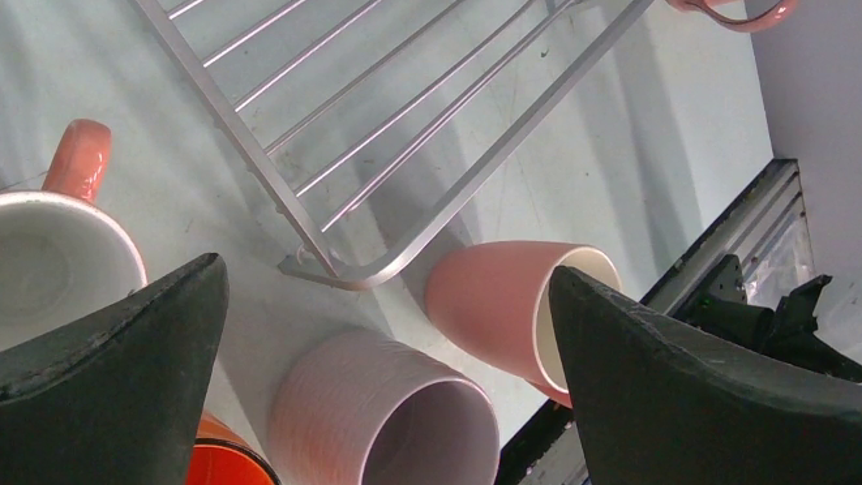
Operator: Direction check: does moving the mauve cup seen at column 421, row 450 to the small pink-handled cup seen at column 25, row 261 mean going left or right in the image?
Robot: left
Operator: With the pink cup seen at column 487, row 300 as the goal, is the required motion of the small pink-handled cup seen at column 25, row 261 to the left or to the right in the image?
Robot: right
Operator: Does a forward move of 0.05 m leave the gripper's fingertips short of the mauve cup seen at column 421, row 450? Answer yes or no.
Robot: no
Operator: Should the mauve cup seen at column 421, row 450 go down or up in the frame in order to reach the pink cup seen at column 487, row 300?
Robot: up
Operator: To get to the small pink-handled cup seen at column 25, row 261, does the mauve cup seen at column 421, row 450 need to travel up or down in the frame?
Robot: up
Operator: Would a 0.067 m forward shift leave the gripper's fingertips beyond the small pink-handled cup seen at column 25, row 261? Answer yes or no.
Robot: yes
